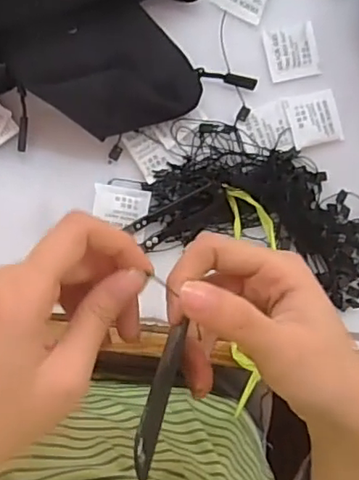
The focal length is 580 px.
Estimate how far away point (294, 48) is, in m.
0.427
